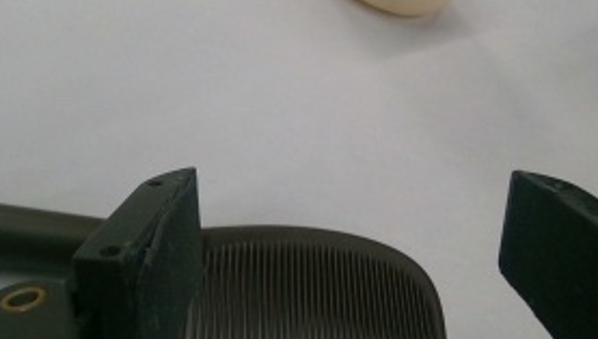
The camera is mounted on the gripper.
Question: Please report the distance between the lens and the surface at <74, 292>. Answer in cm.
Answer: Estimated at 7.0 cm.

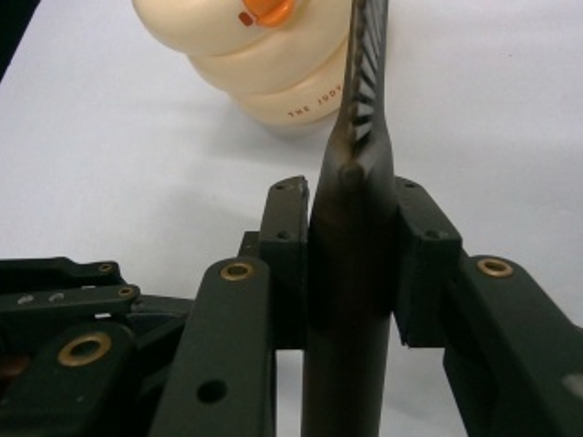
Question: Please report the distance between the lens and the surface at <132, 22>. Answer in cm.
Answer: Estimated at 37.7 cm.

